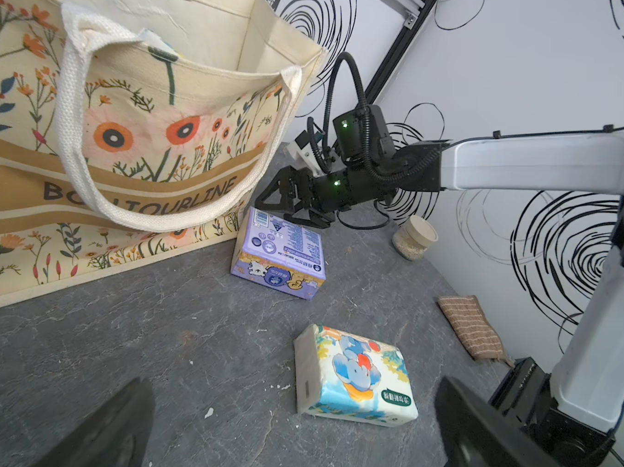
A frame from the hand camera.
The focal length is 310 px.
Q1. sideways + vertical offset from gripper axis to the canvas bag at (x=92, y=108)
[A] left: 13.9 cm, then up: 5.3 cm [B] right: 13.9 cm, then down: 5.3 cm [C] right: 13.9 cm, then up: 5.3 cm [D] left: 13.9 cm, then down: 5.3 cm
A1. A

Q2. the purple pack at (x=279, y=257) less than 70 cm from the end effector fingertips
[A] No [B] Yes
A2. B

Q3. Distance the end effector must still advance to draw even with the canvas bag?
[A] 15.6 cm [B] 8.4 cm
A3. A

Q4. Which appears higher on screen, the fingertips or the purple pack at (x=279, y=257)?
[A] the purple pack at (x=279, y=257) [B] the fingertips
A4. A

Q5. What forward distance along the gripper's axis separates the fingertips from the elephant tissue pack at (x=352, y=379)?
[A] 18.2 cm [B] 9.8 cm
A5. A

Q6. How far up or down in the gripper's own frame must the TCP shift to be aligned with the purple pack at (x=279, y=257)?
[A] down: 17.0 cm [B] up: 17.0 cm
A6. A

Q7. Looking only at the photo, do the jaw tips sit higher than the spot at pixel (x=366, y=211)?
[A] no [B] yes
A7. A

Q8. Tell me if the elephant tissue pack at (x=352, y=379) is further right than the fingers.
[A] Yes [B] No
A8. A

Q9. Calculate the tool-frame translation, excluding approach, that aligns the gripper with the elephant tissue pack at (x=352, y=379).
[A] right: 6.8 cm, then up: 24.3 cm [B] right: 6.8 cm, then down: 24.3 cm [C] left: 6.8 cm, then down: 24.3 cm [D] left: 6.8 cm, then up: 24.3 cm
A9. B

